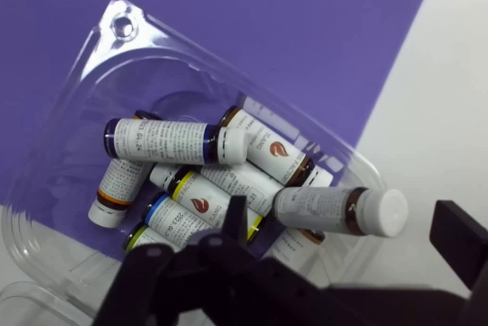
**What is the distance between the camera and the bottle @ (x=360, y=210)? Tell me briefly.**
15.9 cm, roughly.

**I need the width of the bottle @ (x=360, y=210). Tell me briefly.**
About 2.3 cm, judging by the image.

